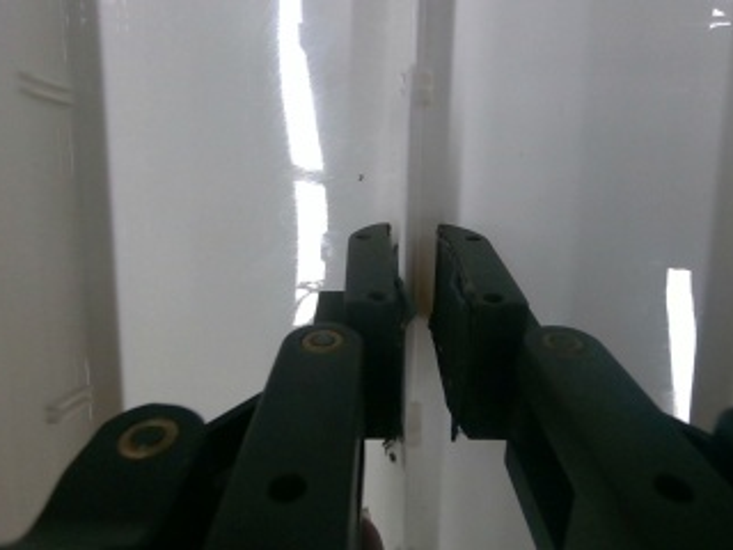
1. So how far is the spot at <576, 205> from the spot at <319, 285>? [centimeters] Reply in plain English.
The vector from the spot at <576, 205> to the spot at <319, 285> has a length of 9.6 centimeters.
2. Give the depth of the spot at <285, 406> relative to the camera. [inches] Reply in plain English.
Relative to the camera, the spot at <285, 406> sits at a depth of 2.6 inches.
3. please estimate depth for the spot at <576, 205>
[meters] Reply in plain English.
The distance between the lens and the spot at <576, 205> is 0.171 meters.
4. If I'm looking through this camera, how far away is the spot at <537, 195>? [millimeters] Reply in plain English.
The spot at <537, 195> appears at a camera distance of 173 millimeters.
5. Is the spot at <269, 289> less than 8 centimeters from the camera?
No
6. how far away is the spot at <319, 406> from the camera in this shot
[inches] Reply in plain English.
From the lens, the spot at <319, 406> is about 2.6 inches away.
